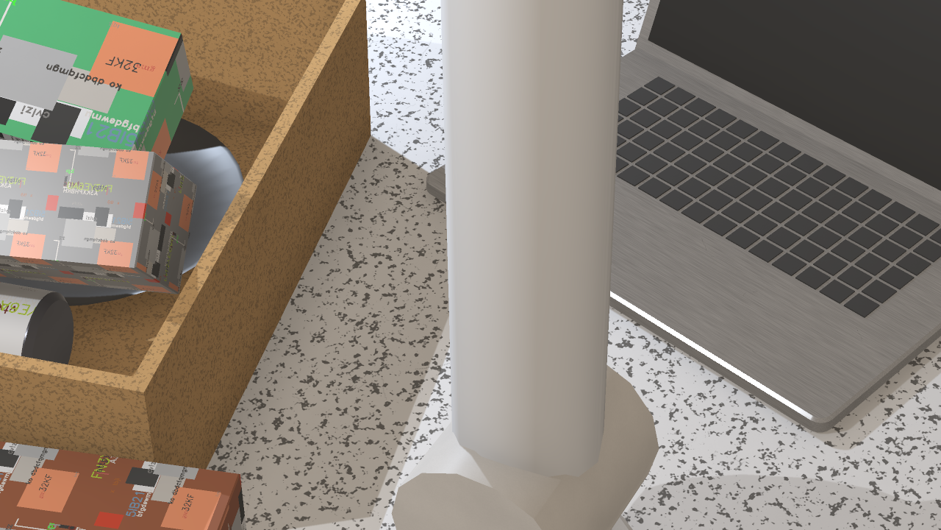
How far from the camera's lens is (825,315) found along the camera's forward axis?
1.184 m

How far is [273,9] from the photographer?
128.7cm

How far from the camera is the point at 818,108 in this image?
4.327ft

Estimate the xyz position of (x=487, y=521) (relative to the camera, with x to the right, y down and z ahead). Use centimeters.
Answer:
(0.8, 12.3, 90.9)

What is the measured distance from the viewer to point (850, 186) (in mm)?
1283

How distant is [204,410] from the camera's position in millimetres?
1078

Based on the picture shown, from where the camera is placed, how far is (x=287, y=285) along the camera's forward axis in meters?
1.201

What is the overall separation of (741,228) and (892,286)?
10.7 cm

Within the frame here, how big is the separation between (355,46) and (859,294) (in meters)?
0.371

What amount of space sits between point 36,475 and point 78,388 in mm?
53

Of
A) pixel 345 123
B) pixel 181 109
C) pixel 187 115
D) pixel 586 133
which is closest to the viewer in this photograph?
pixel 586 133

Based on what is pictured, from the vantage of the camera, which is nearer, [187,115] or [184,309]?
[184,309]

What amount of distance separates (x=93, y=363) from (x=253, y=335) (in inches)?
4.05

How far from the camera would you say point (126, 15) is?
52.07 inches

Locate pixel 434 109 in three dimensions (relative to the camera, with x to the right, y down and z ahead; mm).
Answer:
(-26, -113, 1373)

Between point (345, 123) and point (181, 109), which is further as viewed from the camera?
point (345, 123)

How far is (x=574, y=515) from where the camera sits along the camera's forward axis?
0.909m

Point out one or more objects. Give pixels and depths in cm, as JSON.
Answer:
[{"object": "laptop", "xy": [782, 193], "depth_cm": 127.9}]
